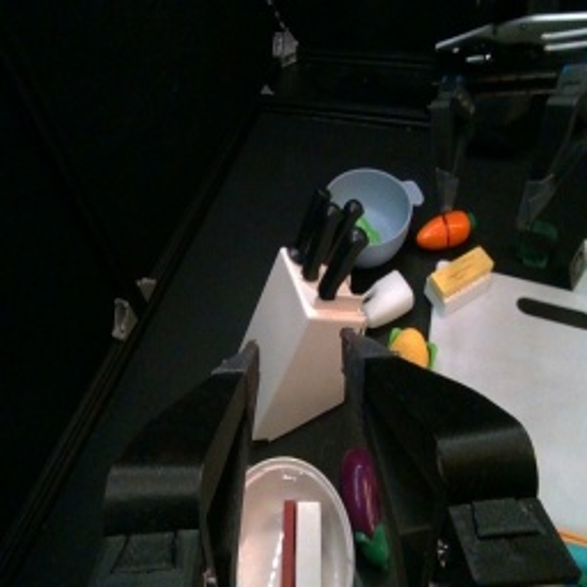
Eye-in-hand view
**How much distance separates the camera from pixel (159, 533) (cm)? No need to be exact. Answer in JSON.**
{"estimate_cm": 7}

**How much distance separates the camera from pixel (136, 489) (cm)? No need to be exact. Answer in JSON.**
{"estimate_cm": 7}

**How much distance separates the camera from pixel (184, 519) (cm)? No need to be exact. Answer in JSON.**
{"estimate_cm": 7}

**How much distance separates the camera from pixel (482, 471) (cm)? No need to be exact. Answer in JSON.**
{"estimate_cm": 7}

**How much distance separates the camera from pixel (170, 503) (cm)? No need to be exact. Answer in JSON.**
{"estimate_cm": 7}

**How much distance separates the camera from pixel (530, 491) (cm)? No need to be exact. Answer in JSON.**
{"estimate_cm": 7}

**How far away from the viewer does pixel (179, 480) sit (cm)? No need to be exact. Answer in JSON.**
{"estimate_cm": 7}

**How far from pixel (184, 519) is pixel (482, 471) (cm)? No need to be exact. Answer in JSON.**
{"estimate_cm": 6}

